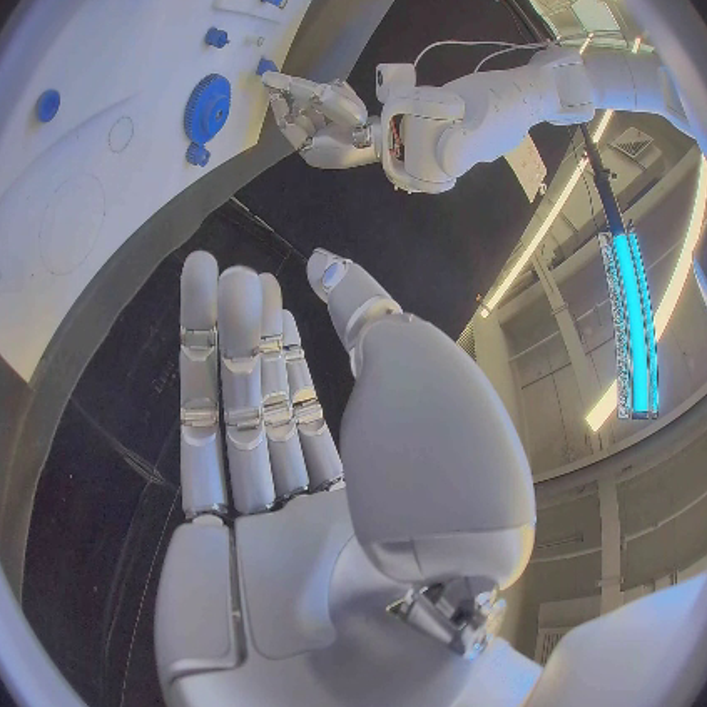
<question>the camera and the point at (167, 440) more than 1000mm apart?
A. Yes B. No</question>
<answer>B.</answer>
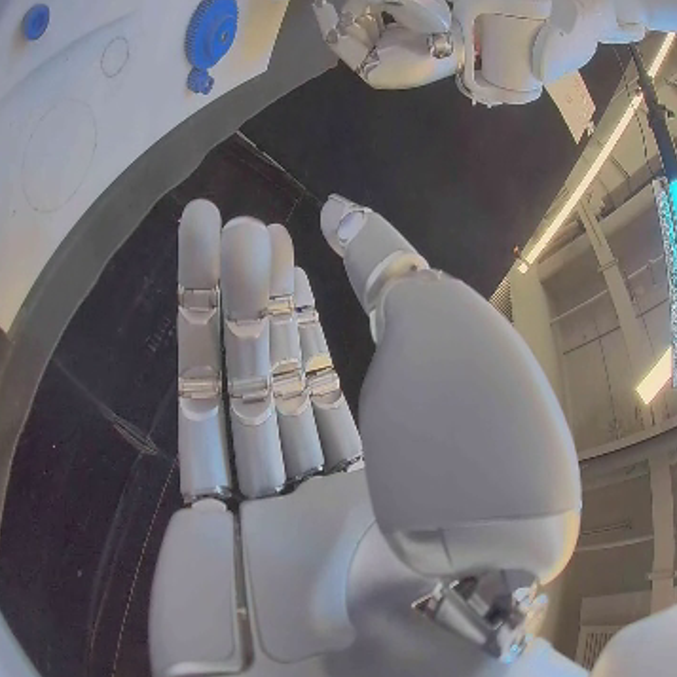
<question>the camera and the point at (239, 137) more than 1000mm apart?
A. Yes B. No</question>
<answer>B.</answer>
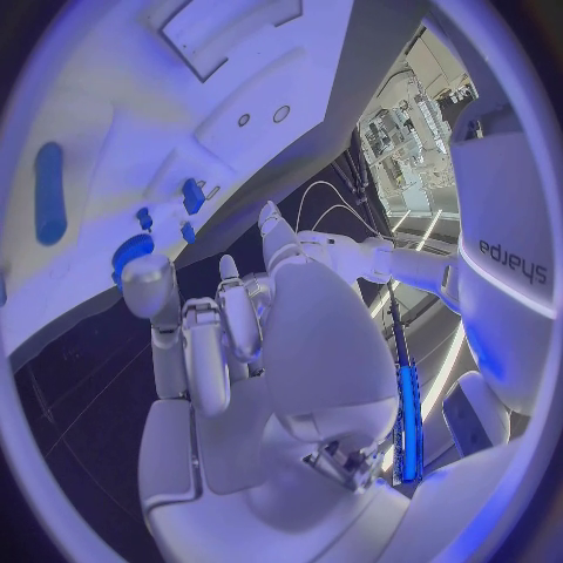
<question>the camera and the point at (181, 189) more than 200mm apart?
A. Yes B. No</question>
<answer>B.</answer>
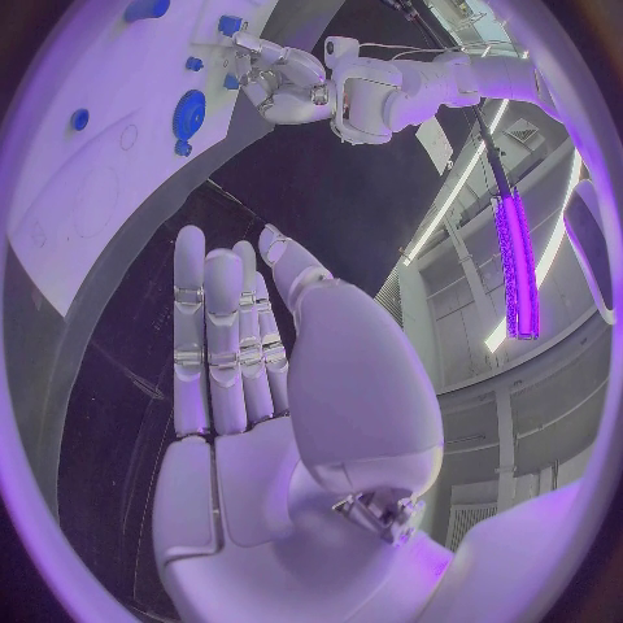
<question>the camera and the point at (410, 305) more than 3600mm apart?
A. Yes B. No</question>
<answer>B.</answer>
